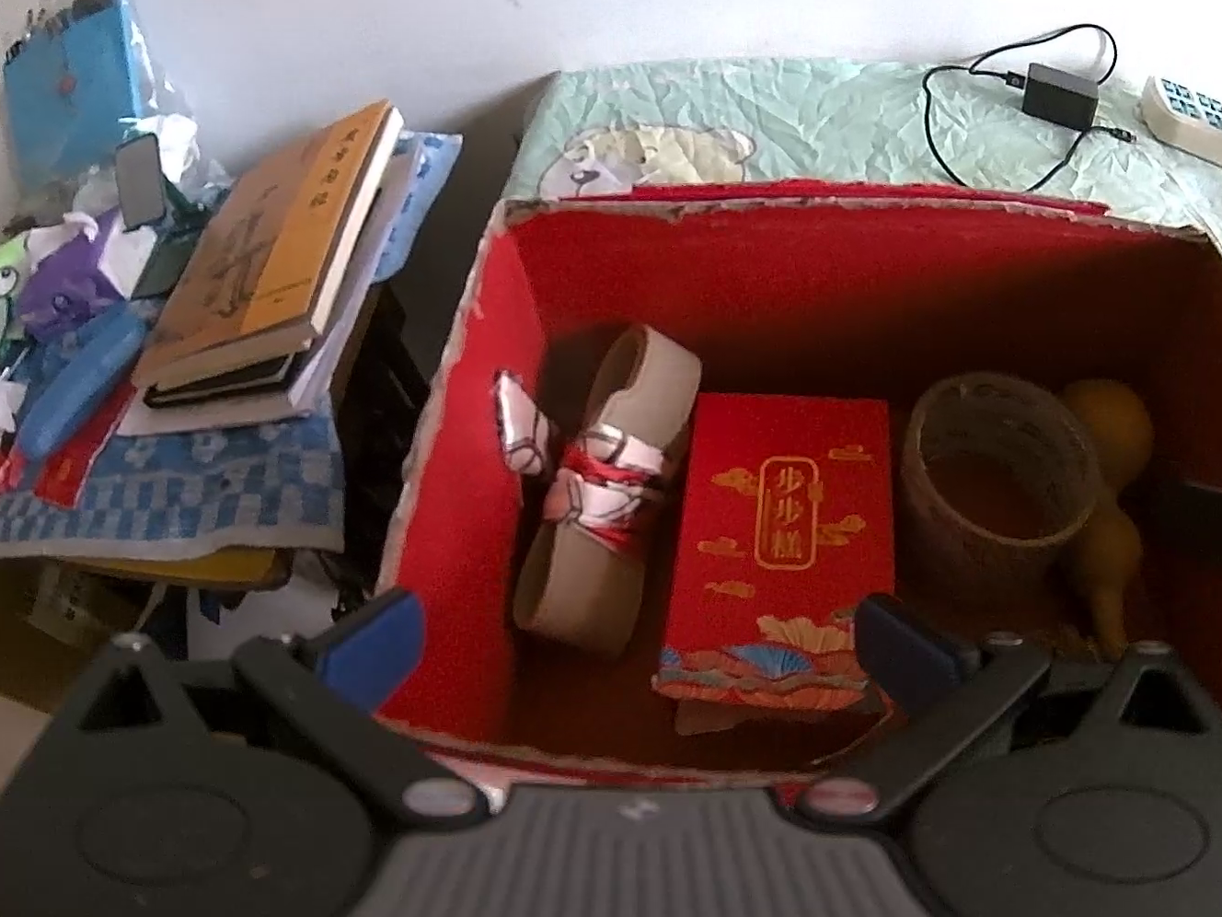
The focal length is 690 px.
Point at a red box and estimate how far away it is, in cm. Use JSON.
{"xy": [789, 493], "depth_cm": 25.1}
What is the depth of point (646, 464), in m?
0.26
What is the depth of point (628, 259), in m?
0.25
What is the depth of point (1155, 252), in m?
0.21
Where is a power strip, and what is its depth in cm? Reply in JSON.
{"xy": [1182, 115], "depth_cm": 41.1}
